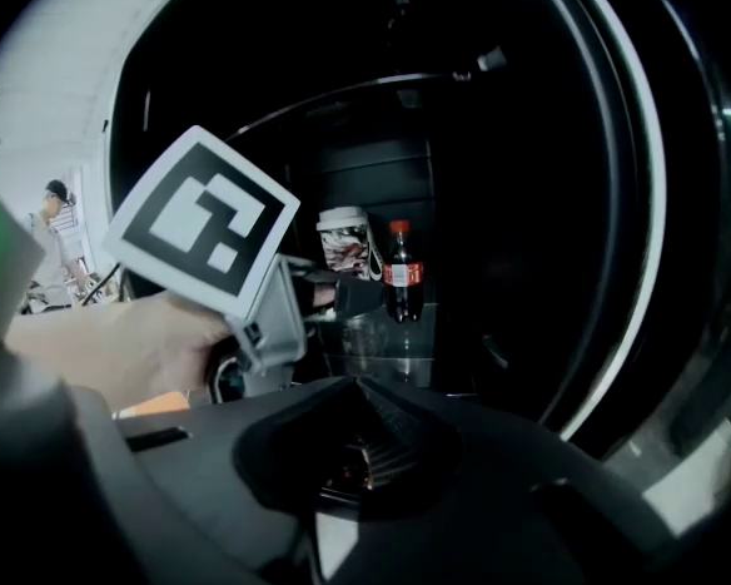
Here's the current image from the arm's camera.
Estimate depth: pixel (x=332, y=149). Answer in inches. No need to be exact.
around 12 in
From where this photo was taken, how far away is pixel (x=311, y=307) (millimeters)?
around 130 mm
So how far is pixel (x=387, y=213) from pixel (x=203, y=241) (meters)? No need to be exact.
around 0.31 m
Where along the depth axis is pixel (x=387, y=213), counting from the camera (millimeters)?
around 335 mm
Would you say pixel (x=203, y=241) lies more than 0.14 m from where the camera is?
nope
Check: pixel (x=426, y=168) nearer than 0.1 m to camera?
nope
